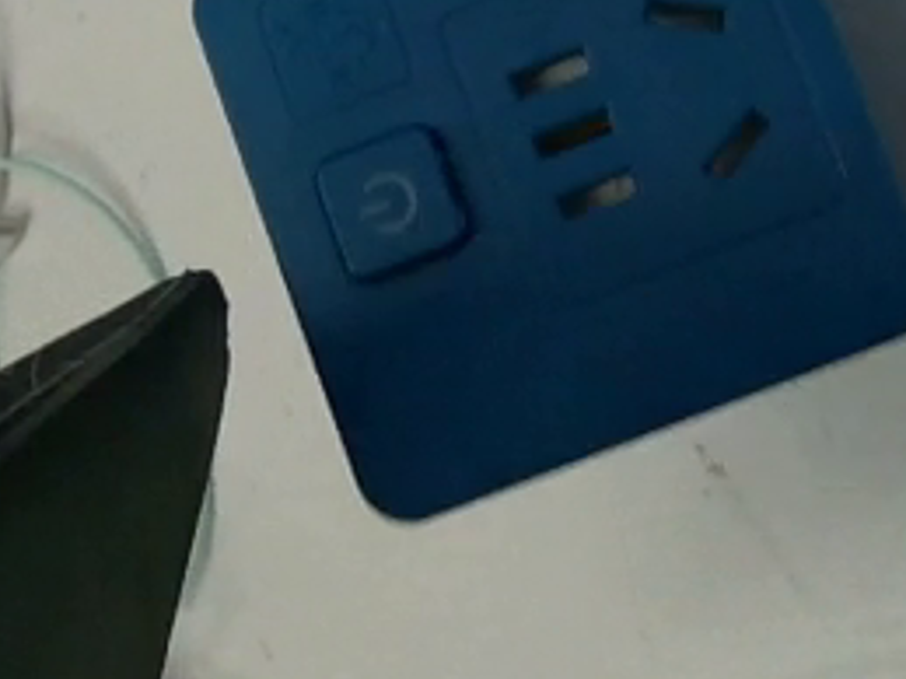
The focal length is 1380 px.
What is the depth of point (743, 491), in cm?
20.6
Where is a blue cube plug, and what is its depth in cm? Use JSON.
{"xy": [568, 166], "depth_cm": 13.2}
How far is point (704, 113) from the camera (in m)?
0.131
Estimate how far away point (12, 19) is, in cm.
34.1
